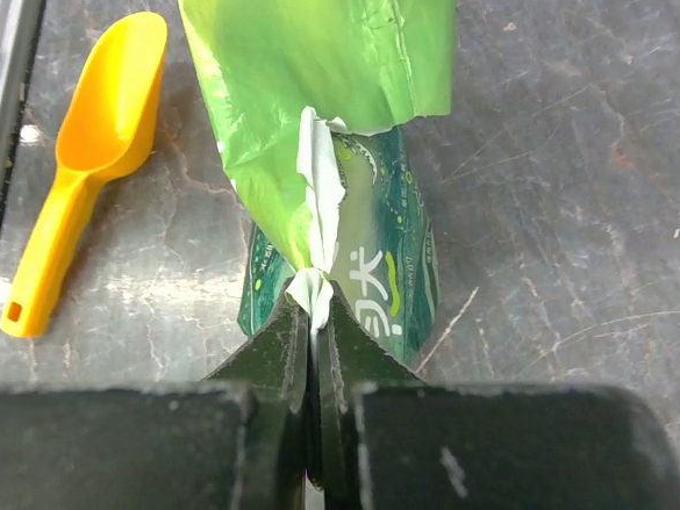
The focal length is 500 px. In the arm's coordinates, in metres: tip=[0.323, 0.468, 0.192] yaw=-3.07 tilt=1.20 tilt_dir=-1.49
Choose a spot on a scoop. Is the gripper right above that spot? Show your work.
Scoop: at (106, 135)
Going straight down, the gripper lands at: (314, 291)
Error right in the image ≈ -0.148 m
Error up in the image ≈ 0.140 m
Image right, in the arm's axes = (cos(yaw), sin(yaw)) = (cos(-3.07), sin(-3.07)) = (-0.997, -0.072)
Image up, in the arm's axes = (-sin(yaw), cos(yaw)) = (0.072, -0.997)
Move = error right × image right + error up × image up = -0.148 × (-0.997, -0.072) + 0.140 × (0.072, -0.997) = (0.158, -0.129) m
Goal = tip + move = (0.323, 0.468) + (0.158, -0.129) = (0.481, 0.339) m
Length of the move = √(0.158² + (-0.129)²) = 0.204 m
Lined up (within 0.02 m)? 0.204 ≥ 0.02, so no
